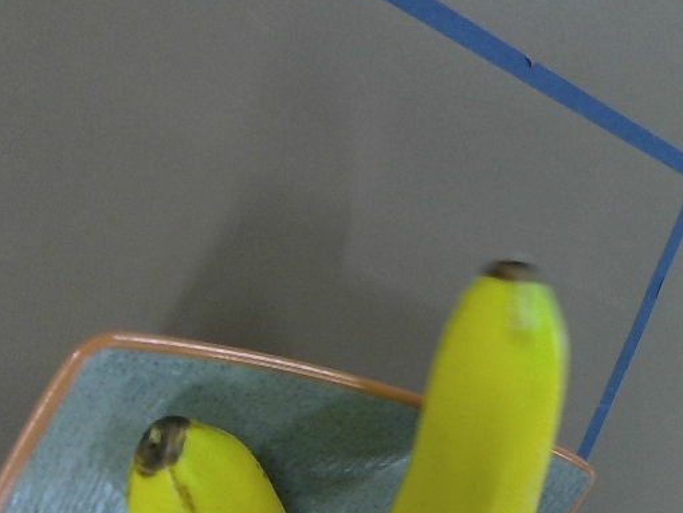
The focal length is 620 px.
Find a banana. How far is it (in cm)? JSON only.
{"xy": [466, 504], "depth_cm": 16.2}
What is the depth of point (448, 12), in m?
0.248
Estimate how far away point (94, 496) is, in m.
0.176
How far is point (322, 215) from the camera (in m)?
0.247
